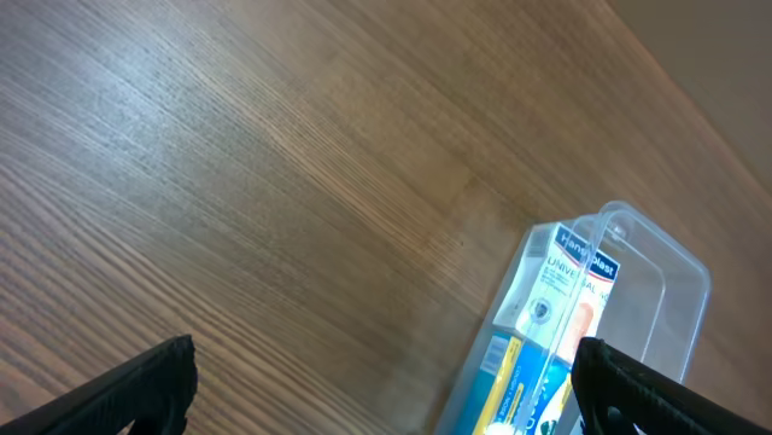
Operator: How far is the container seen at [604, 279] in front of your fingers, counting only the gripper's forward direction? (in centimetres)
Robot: 22.4
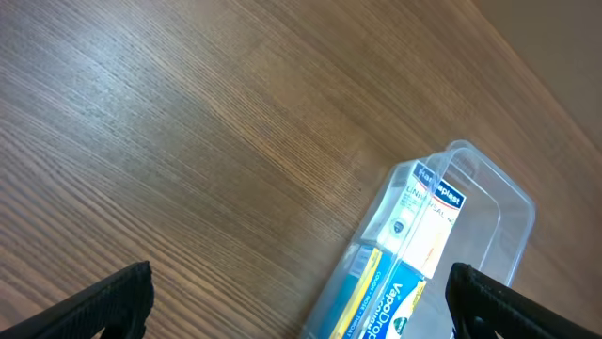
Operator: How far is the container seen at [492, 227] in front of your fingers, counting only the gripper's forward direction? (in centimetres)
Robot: 21.3
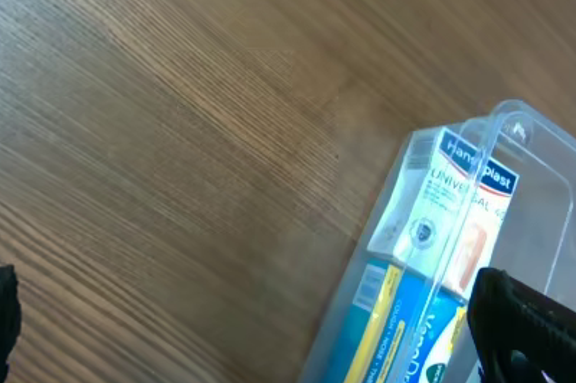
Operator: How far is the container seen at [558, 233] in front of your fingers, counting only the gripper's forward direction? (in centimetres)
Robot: 19.3
